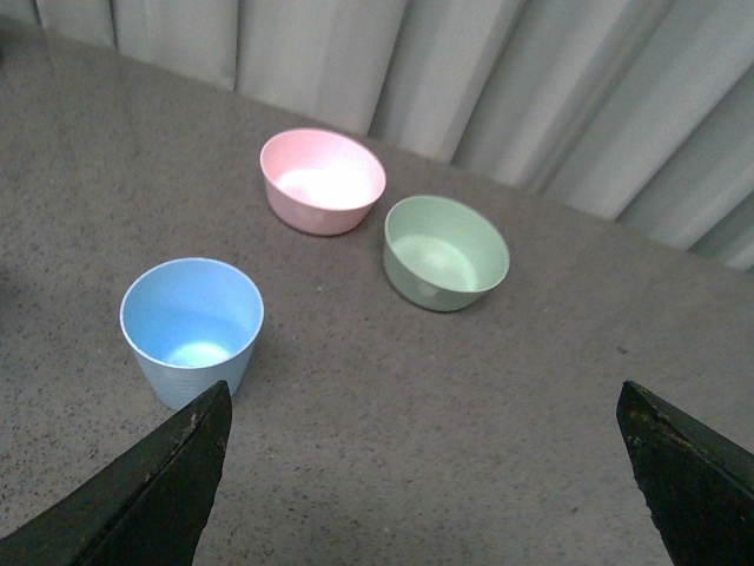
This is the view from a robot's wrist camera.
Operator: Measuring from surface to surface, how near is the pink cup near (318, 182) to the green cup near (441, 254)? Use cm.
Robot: 2
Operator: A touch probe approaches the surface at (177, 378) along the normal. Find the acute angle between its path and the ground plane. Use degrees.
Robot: 7
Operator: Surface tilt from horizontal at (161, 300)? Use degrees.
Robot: 82
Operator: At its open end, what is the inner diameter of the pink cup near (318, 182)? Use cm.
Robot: 12
